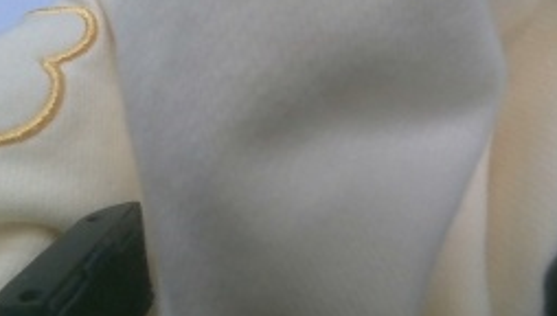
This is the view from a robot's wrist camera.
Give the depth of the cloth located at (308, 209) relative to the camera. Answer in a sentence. The distance between the camera and the cloth located at (308, 209) comes out to 47 millimeters.
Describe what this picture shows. A close-up of soft, pale grey and cream fabric with a wavy gold embroidered line at the upper left, and dark gripper parts at the lower left and right edges.
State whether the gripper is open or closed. It looks open.
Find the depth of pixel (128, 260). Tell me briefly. Along the camera's viewing axis, pixel (128, 260) is 76 millimeters out.
